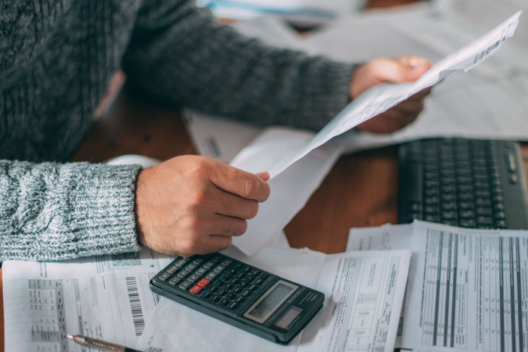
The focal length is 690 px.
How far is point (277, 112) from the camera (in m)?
0.92
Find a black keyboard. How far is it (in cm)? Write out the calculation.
Pixel: (462, 183)
Opposite edges: (400, 175), (524, 191)
Apparent size = √((524 - 400)² + (191 - 175)²) = 125 px
Physical size ≈ 14.3 cm
Distance from the camera = focal length · physical size / apparent size = 690 · 14.3 / 125 = 78.9 cm
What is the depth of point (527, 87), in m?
1.00
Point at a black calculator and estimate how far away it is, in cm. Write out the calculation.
Pixel: (240, 295)
Opposite edges: (158, 273), (313, 316)
Apparent size = √((313 - 158)² + (316 - 273)²) = 161 px
Physical size ≈ 14.9 cm
Distance from the camera = focal length · physical size / apparent size = 690 · 14.9 / 161 = 63.9 cm
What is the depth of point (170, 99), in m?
0.97
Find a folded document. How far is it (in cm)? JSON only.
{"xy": [473, 293], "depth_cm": 65.1}
